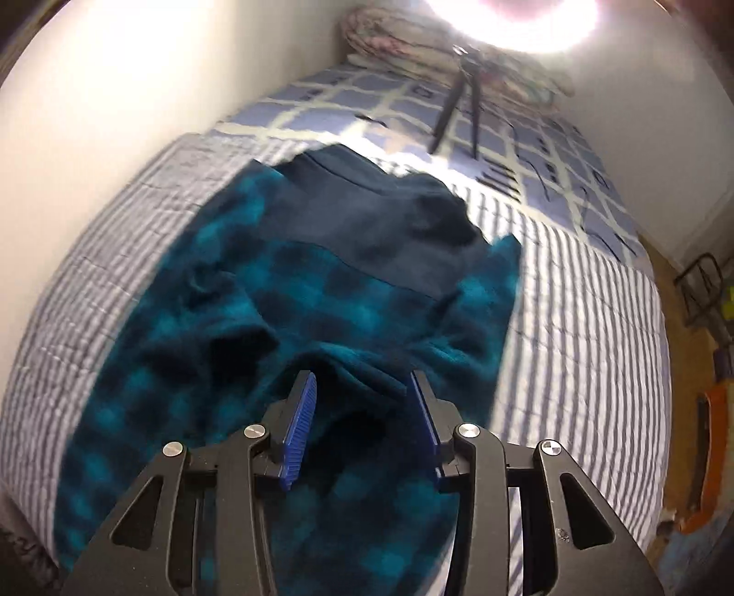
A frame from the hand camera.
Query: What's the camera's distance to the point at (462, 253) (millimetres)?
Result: 288 millimetres from the camera.
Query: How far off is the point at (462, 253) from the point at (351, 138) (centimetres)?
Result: About 27 centimetres.
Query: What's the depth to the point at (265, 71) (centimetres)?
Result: 49 centimetres or so.
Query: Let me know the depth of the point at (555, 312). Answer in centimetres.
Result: The camera is 27 centimetres from the point at (555, 312).
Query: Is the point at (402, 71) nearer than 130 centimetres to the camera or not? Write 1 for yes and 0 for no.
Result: 1
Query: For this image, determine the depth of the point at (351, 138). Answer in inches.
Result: The depth is 16 inches.
